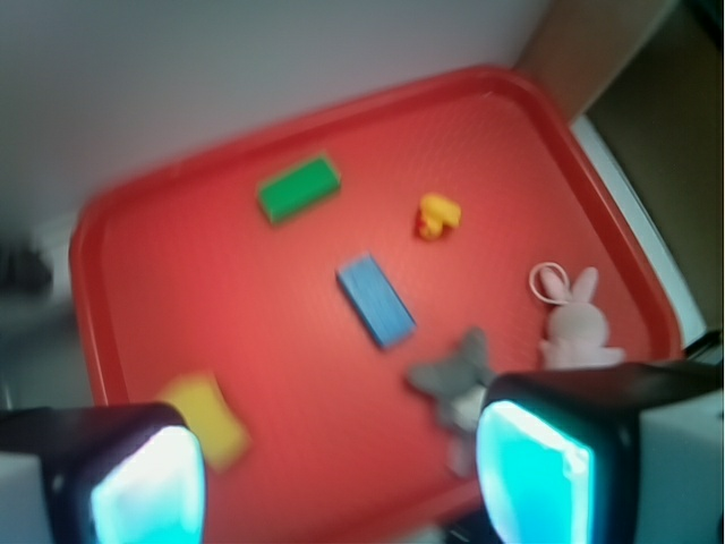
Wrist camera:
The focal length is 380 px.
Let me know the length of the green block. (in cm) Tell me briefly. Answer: About 6.6 centimeters.
